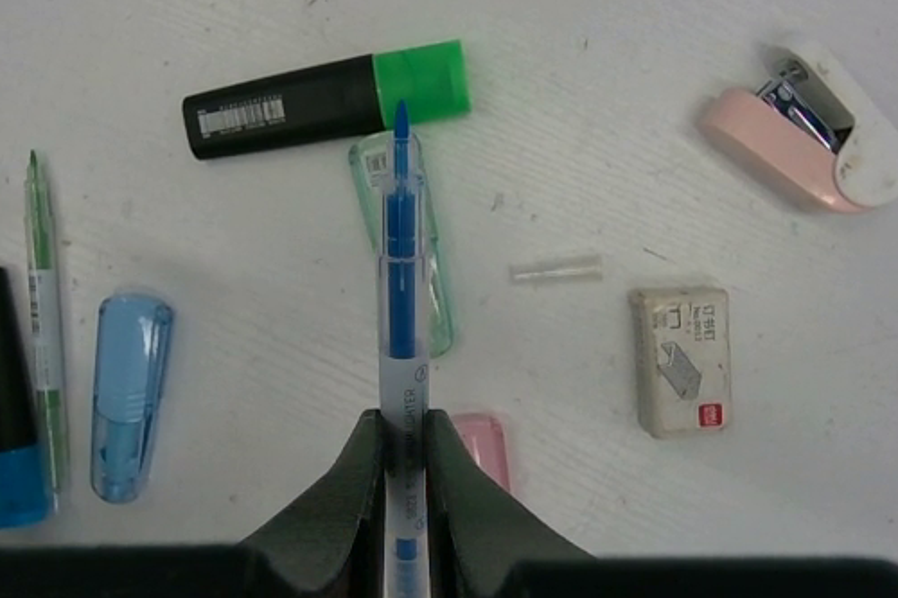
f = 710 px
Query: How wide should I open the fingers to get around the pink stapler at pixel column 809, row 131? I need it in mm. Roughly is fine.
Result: 54
